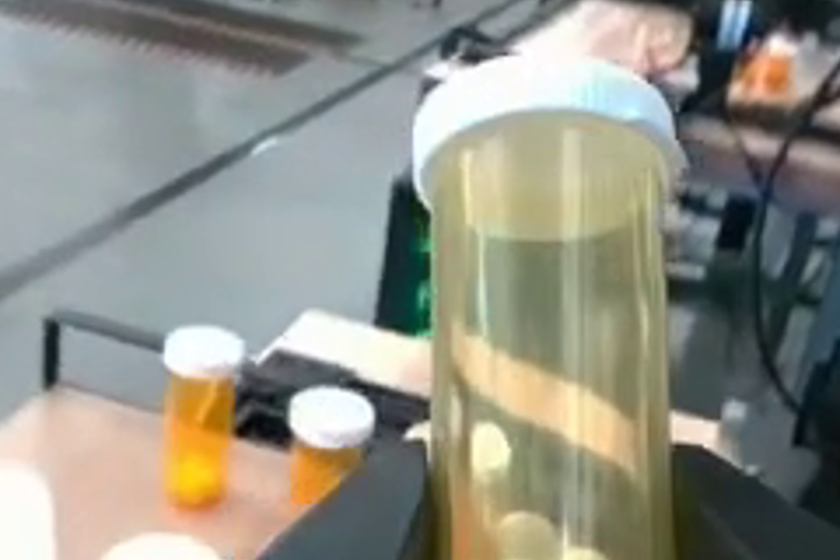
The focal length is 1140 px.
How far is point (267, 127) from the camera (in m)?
3.90
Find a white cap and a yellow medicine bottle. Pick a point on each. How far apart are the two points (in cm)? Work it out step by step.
White cap: pixel (330, 414), depth: about 36.7 cm
Yellow medicine bottle: pixel (208, 351), depth: about 39.4 cm
Difference across the image: about 4.9 cm
Depth difference = 39.4 - 36.7 = 2.7 cm
Distance = sqrt(difference across the image^2 + depth difference^2) = sqrt(4.9^2 + 2.7^2) = 5.6 cm
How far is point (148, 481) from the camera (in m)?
0.42
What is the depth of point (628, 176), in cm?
11.1
